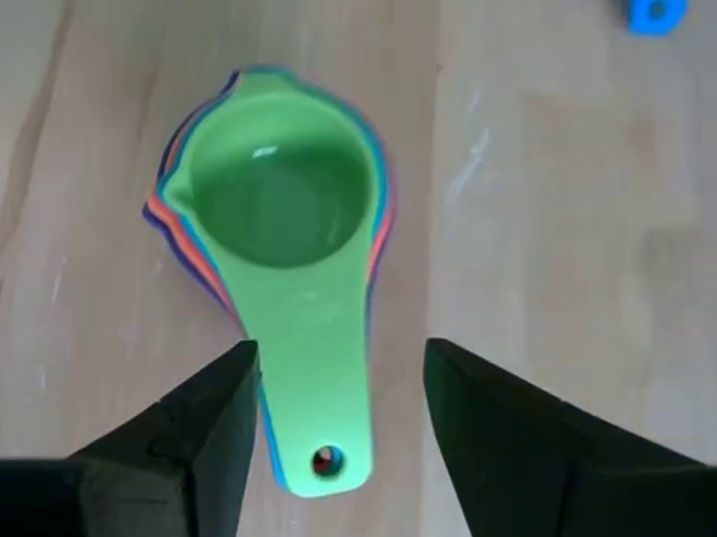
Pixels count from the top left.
Input: the green handle located at [321, 409] relative to the jaws, all three axes please
I need it in m. Count right and up and forward as positive.
Output: [-0.002, -0.033, +0.027]
Input: How far must the arm move sideways so the gripper is aligned with the green cup located at [276, 197], in m? Use signs: + is right.
Output: -0.017
Input: How far off is the green cup located at [276, 197] from whoever took this picture, in m?
Output: 0.179
